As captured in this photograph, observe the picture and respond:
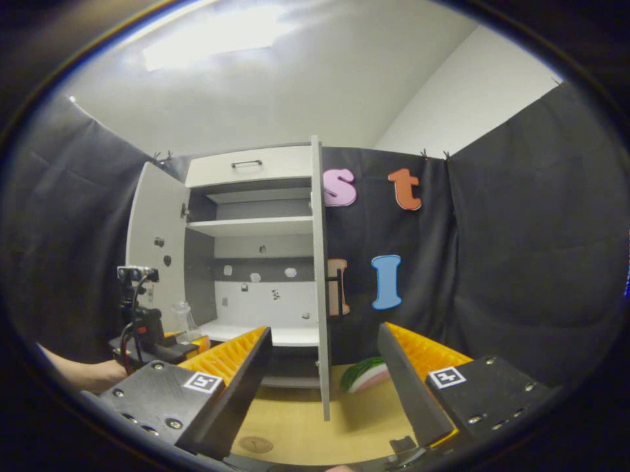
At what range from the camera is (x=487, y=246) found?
811mm

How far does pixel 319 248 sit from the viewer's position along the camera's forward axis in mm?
390

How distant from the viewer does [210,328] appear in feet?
2.282

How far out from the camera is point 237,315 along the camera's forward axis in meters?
0.853

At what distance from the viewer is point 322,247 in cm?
38.9

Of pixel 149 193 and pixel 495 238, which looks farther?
pixel 495 238

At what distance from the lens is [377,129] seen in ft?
8.070

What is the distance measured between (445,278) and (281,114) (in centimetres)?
249.0

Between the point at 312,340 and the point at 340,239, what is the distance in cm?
54.9

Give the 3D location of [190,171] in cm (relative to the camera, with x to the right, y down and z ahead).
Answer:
(-48.8, -28.9, 68.6)

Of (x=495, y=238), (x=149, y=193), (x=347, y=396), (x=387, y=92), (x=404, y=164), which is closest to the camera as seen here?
(x=149, y=193)

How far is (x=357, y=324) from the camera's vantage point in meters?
0.947

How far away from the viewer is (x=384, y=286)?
3.226 feet

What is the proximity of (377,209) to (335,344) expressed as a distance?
818 mm

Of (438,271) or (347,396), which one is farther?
(438,271)

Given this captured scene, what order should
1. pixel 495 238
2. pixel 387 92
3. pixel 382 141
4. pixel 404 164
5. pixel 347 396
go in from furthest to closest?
pixel 382 141, pixel 387 92, pixel 404 164, pixel 495 238, pixel 347 396

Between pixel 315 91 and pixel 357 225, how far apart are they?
188.4 cm

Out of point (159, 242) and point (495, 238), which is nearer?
point (159, 242)

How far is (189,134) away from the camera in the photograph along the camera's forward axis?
2100mm

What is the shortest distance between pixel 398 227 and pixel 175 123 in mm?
2774

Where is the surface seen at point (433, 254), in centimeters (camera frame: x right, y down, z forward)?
(63.9, 11.2, 100.5)

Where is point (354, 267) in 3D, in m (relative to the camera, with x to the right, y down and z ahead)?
(0.192, 0.171, 0.993)

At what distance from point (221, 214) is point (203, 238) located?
0.185 m
